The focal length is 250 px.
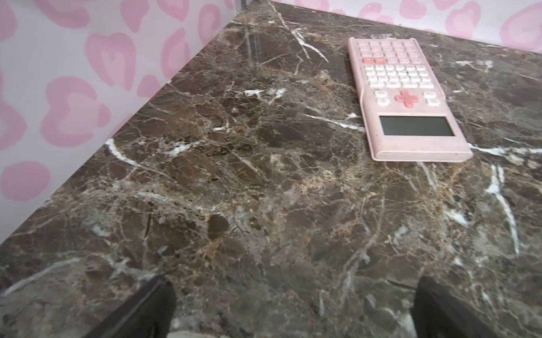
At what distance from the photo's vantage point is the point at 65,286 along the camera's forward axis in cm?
17.3

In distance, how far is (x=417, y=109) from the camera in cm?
21.2

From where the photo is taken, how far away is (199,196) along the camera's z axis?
7.87 inches

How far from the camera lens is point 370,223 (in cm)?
17.7

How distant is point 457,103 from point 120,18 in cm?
35.9

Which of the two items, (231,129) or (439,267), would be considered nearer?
(439,267)

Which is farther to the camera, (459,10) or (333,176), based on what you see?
(459,10)

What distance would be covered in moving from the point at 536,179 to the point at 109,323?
282 millimetres

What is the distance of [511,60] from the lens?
0.269 m

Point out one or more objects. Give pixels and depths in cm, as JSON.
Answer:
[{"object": "pink calculator", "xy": [406, 98], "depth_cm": 21.9}]

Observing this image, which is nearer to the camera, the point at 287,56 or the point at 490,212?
the point at 490,212

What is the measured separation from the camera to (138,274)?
17.3 cm

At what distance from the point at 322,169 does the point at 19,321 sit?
20.8 cm

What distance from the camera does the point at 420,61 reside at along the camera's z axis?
24.8 cm

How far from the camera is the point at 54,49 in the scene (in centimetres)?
22.6

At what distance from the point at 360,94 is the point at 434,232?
130 millimetres

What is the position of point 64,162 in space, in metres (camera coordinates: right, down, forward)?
(-0.201, -0.007, 0.266)

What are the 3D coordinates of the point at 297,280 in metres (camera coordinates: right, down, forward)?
(0.018, 0.065, 0.163)
